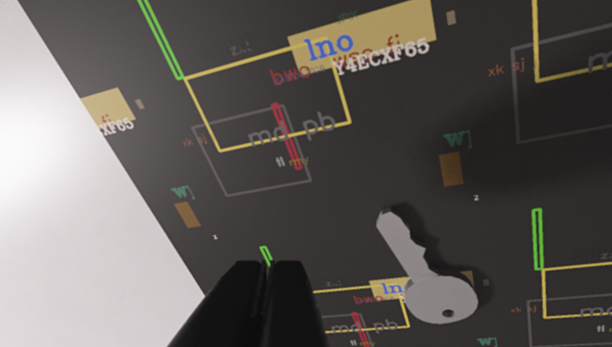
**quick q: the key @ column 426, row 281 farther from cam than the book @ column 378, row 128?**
Yes.

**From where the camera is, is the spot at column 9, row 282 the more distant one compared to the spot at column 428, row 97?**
Yes.

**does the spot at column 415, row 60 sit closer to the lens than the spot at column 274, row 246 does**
Yes.

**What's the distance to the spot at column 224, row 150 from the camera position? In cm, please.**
11.2

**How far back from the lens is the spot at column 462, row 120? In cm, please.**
9.6

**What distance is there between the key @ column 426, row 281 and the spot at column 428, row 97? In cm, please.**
5.8

